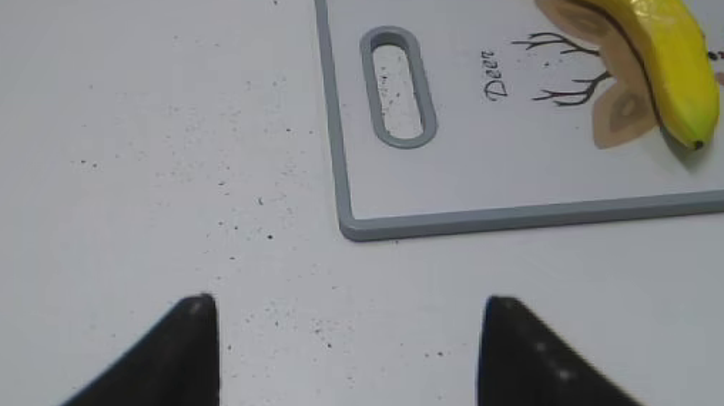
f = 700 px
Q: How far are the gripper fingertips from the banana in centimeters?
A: Around 39.9 centimetres, I'd say.
